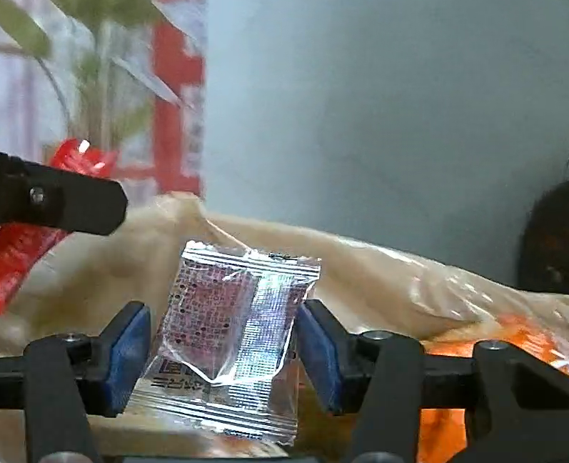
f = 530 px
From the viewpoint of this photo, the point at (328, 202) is 123 cm away.
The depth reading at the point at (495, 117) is 126 cm.
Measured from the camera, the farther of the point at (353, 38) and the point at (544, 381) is the point at (353, 38).
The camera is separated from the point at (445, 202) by 131 cm.
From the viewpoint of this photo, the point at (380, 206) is 127 cm away.
